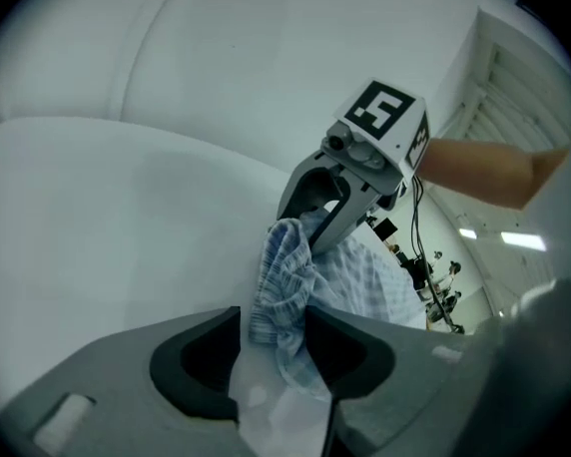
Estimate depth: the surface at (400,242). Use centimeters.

The surface at (400,242) sits about 377.3 centimeters away.

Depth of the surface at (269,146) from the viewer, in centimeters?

The camera is 41.0 centimeters from the surface at (269,146).

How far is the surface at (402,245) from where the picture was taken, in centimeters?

375.4 centimeters.

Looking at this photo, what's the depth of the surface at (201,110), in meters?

The camera is 0.257 meters from the surface at (201,110).

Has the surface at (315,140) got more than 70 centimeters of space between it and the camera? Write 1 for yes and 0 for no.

0

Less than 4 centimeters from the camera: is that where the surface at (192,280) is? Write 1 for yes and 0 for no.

0

